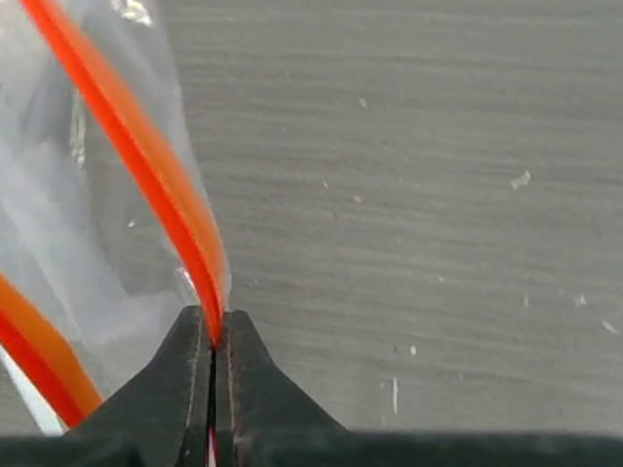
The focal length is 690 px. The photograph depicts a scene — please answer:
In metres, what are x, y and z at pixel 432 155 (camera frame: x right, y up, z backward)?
(0.068, 0.044, -0.405)

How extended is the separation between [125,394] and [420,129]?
0.342 meters

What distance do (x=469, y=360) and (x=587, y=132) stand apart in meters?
0.144

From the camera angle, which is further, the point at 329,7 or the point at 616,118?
the point at 329,7

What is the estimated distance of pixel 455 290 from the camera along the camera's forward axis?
0.375m

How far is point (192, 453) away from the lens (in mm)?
71

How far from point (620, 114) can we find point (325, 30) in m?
0.179

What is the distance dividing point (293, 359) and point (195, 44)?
223mm

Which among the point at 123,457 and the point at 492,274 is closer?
the point at 123,457

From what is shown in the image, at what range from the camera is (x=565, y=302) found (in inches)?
14.40

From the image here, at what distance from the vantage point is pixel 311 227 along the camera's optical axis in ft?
1.306

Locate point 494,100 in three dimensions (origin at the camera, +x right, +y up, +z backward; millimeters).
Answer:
(104, 76, -413)

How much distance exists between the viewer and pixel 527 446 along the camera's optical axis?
0.035m

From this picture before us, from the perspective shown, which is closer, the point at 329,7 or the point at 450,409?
the point at 450,409

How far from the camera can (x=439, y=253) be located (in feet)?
1.258

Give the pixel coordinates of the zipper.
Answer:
(113,111)

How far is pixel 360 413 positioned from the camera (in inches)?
14.04

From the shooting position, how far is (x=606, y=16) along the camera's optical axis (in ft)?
1.392
